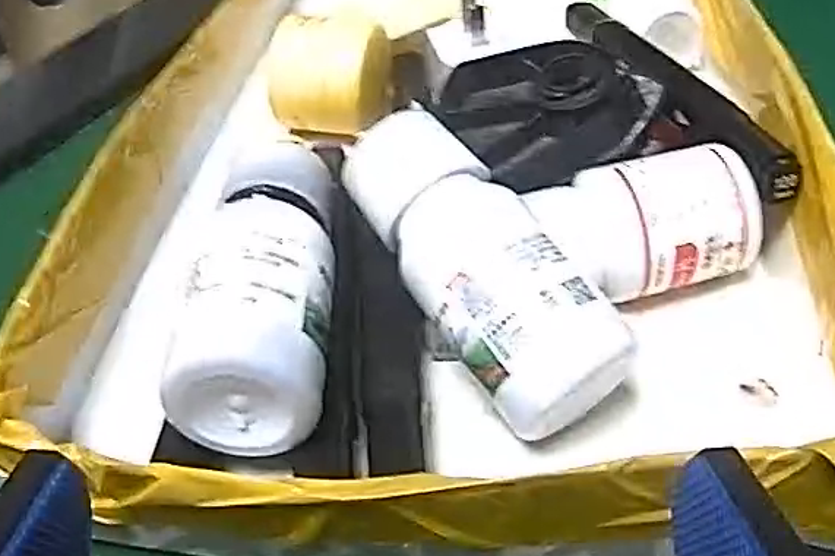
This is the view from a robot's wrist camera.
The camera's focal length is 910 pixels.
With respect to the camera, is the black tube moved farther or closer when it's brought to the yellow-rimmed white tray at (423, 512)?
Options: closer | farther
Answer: closer
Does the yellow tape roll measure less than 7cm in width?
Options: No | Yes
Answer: Yes
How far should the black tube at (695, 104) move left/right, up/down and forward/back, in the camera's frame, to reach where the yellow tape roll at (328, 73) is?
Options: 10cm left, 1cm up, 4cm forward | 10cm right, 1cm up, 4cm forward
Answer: 10cm left, 1cm up, 4cm forward
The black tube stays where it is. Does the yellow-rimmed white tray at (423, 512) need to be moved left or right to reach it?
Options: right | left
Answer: right
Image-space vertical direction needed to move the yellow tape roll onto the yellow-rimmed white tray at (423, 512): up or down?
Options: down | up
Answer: down
